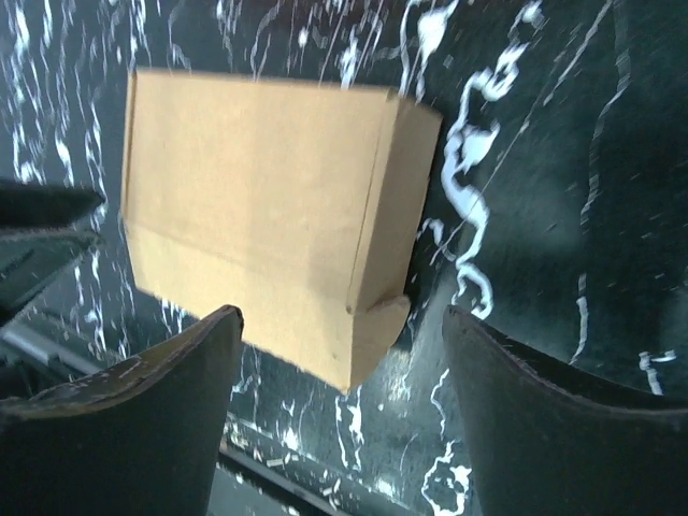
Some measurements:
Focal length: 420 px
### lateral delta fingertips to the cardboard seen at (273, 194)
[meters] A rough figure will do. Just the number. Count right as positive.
-0.03

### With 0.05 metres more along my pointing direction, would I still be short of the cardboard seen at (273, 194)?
Yes

